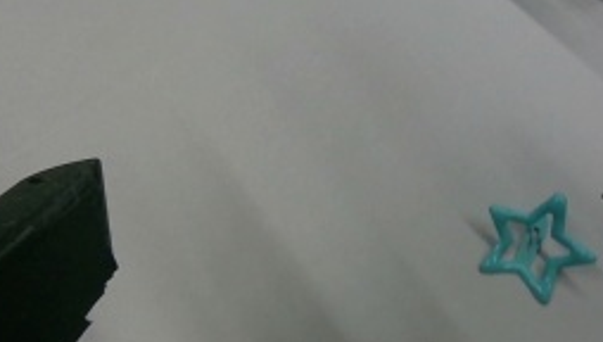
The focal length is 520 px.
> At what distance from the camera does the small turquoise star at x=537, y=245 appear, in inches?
about 5.7 inches
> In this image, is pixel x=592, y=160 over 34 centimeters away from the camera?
no
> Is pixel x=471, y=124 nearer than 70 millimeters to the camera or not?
no
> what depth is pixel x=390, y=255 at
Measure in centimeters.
about 14.8 centimeters
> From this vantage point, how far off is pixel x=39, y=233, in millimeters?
about 68 millimeters
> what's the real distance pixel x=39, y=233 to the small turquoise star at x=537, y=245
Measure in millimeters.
about 127 millimeters
